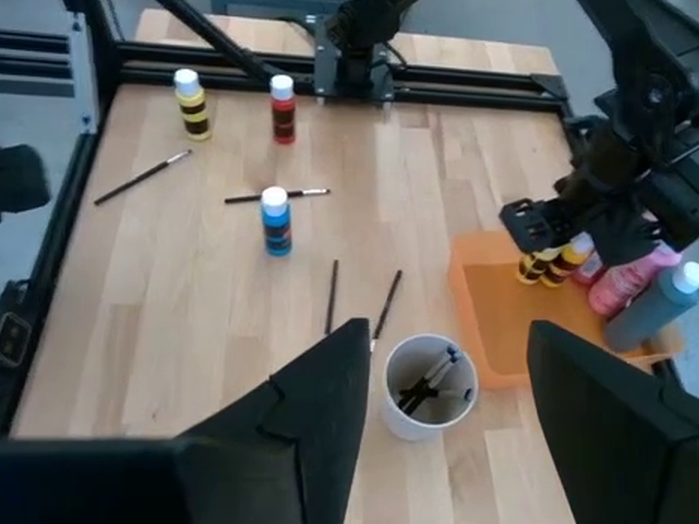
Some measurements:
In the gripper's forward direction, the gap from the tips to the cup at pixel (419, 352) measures 12.2 in.
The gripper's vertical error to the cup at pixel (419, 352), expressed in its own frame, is 7.6 in down.
